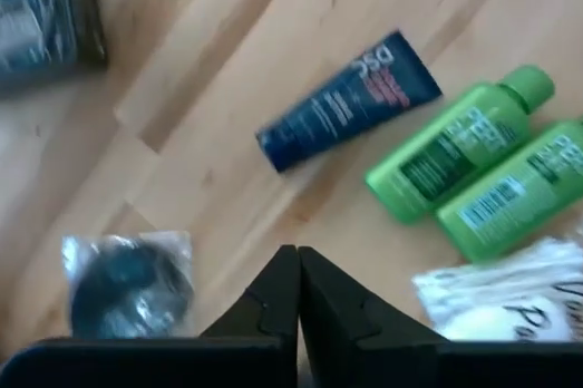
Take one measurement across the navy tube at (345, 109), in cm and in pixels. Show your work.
True span ≈ 10.3 cm
Edges: (270, 161), (420, 60)
Span in pixels = √((420 - 270)² + (161 - 60)²) = 181 px
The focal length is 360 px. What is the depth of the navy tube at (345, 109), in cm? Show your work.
Distance = focal length × true span / span in pixels = 360 × 10.3 / 181 = 20.5 cm
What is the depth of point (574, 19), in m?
0.192
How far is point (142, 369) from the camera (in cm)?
3.5
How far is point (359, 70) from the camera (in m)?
0.203
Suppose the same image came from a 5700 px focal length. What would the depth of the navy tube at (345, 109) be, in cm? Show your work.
Distance = focal length × true span / span in pixels = 5700 × 10.3 / 181 = 324.4 cm
